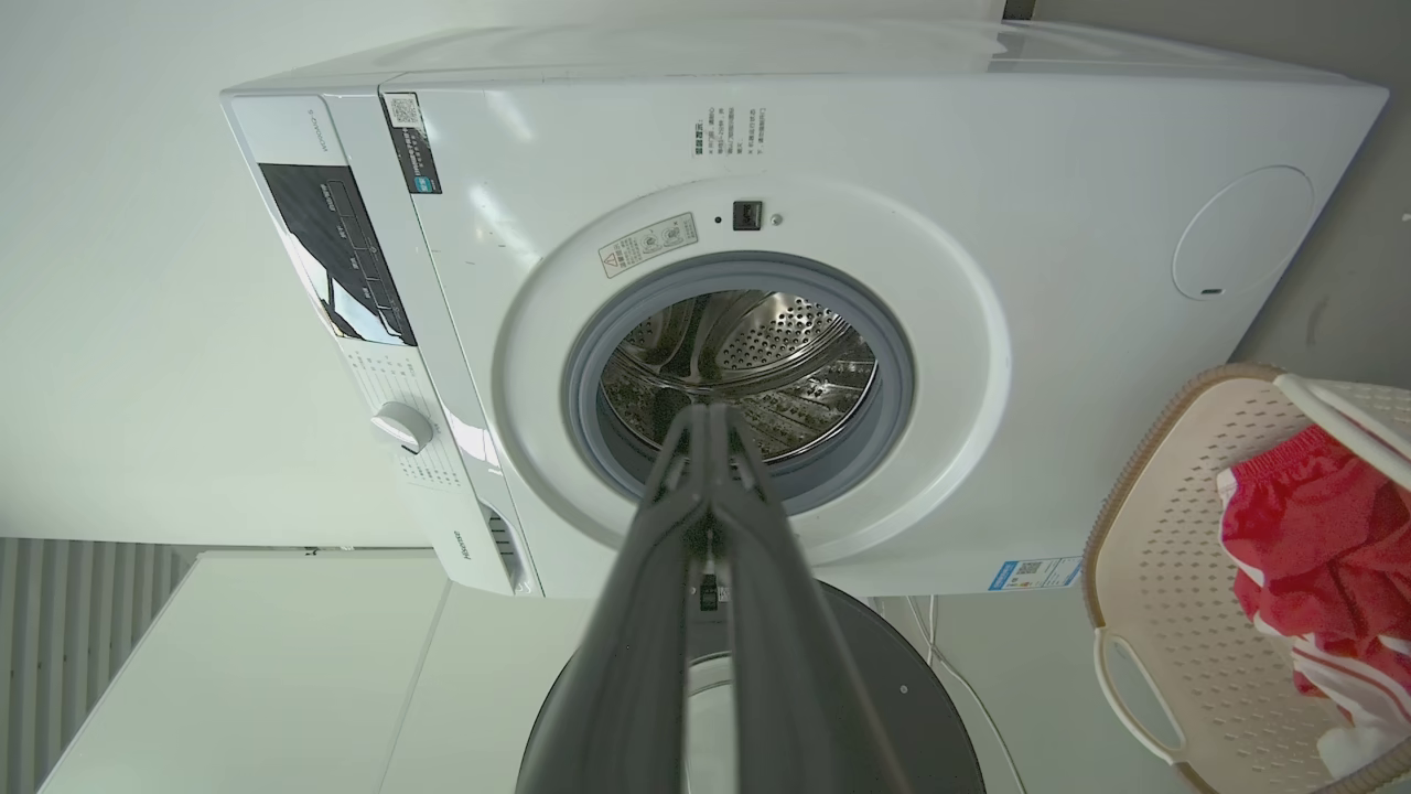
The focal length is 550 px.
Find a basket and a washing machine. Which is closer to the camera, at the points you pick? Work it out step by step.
Basket: pixel (1159, 569), depth ≈ 50.7 cm
Washing machine: pixel (913, 233), depth ≈ 42.5 cm
Depths: 42.5 < 50.7
Answer: washing machine
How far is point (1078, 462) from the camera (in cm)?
56.5
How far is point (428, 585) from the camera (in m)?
2.093
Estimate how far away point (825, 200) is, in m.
0.410
